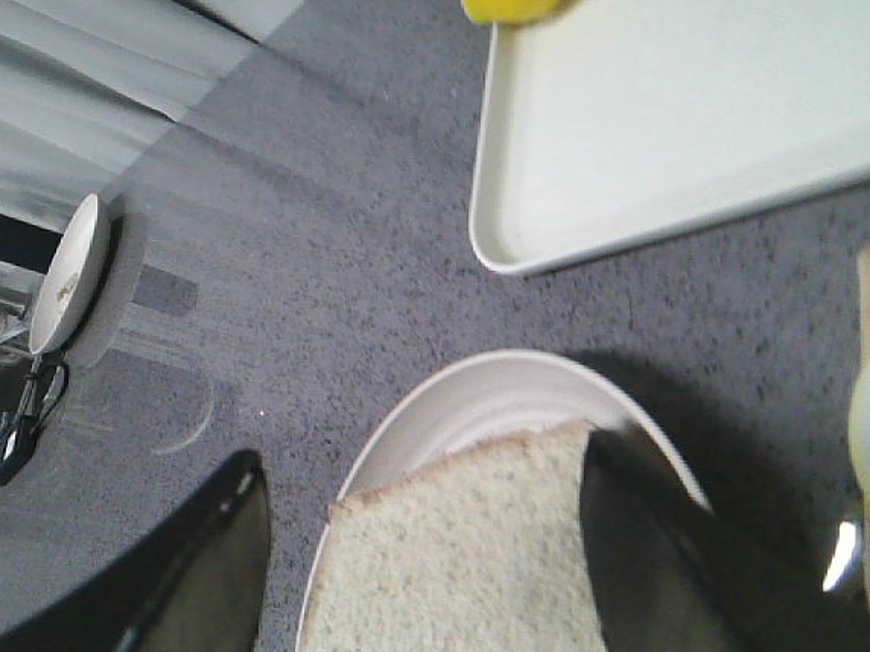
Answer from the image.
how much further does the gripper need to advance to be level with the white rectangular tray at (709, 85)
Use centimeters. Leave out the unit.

17.4

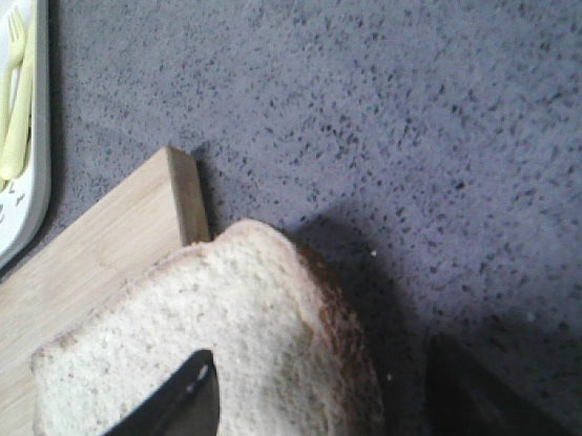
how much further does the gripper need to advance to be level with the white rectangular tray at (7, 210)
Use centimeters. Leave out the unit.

23.1

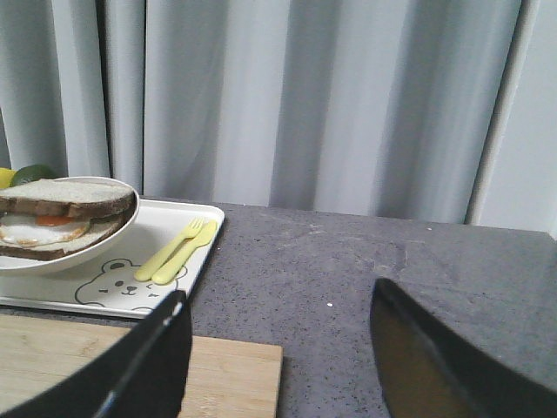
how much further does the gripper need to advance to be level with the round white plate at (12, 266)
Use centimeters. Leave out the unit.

29.4

